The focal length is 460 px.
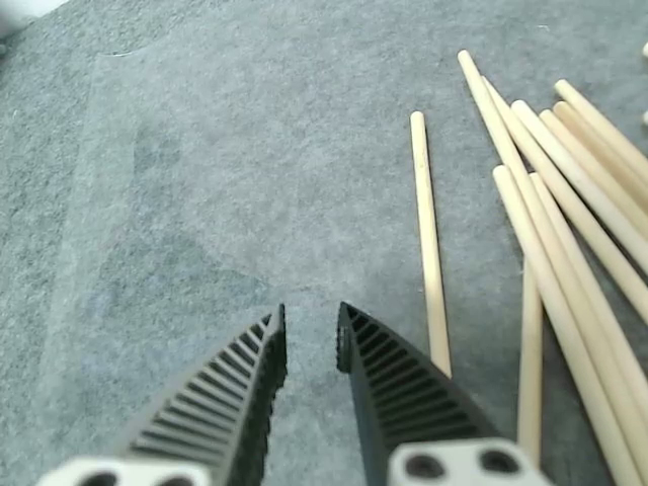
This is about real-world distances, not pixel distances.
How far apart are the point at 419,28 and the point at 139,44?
0.632 feet

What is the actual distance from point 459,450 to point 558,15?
18.5cm

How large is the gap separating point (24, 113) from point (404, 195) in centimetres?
29.2

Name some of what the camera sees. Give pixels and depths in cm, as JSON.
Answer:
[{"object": "single chopstick", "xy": [427, 234], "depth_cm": 16.6}]

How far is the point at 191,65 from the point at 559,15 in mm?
193

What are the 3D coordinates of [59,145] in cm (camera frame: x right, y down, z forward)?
(-16.6, -6.2, 29.0)

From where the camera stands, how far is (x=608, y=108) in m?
0.16

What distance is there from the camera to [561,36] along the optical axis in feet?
0.60

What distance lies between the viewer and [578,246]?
147mm

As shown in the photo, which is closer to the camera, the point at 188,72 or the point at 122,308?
the point at 122,308

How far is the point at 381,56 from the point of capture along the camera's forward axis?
0.706ft

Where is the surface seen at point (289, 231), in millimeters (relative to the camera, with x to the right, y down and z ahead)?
(-14, -5, 193)

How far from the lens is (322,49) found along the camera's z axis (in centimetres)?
23.3

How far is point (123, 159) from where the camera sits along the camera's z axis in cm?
25.7

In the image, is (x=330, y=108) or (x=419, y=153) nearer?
(x=419, y=153)

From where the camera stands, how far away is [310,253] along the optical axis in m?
0.18

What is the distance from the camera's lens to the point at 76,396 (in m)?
0.20

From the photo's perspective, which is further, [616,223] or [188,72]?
[188,72]
